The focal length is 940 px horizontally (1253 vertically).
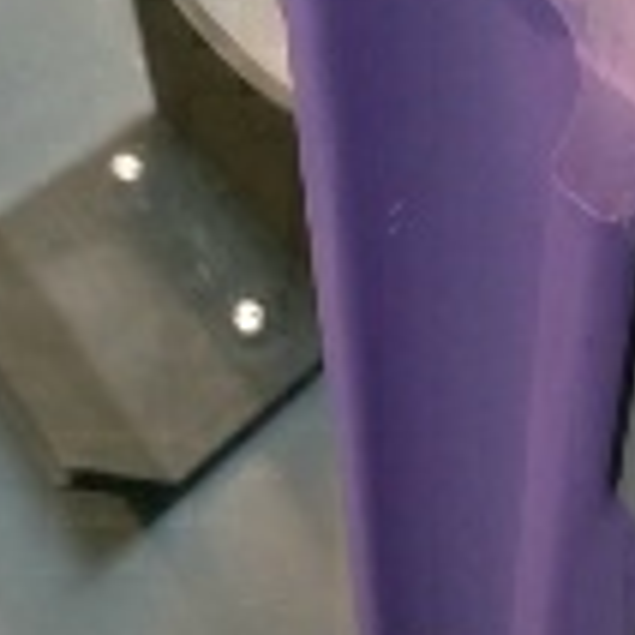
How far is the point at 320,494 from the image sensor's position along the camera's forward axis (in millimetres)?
294

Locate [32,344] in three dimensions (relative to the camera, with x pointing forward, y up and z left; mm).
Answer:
(307, -7, 87)

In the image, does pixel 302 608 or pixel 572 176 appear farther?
pixel 302 608

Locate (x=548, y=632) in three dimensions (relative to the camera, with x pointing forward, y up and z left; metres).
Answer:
(0.147, -0.039, -0.038)

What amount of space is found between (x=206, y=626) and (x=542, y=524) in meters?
0.161

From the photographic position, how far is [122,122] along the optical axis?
1.299 feet

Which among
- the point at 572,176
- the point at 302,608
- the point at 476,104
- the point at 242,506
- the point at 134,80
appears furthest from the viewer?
the point at 134,80

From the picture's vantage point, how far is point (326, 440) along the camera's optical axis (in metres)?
0.305

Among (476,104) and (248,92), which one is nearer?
(476,104)

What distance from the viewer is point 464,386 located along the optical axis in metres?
0.170

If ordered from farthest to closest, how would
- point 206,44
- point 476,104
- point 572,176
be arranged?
point 206,44 > point 476,104 > point 572,176

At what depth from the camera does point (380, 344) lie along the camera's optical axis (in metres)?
0.170

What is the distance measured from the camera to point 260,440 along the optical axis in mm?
307

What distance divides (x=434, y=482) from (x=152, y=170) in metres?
0.208

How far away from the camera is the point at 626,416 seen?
0.397 ft

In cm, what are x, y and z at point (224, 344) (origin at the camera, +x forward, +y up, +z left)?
(32.0, -0.7, 3.0)

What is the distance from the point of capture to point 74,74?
1.360 feet

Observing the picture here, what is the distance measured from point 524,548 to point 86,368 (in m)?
0.204

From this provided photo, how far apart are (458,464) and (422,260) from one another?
38 mm

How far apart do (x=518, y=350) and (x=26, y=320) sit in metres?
0.202

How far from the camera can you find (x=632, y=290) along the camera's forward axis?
0.108 meters

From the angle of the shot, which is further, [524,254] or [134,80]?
[134,80]

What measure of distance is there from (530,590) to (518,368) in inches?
1.17
